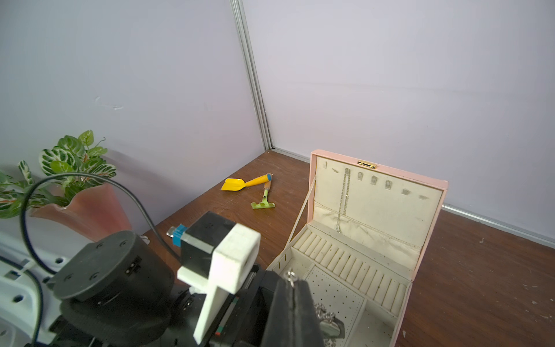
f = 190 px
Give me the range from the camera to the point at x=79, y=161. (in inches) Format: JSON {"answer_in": 16.4}
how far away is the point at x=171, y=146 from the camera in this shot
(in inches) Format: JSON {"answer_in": 25.7}
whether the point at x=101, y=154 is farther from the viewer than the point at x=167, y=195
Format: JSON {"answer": false}
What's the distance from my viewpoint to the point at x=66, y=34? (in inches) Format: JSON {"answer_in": 16.8}
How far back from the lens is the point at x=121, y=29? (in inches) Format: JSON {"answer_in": 19.2}
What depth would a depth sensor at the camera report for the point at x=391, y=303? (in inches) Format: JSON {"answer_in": 12.9}
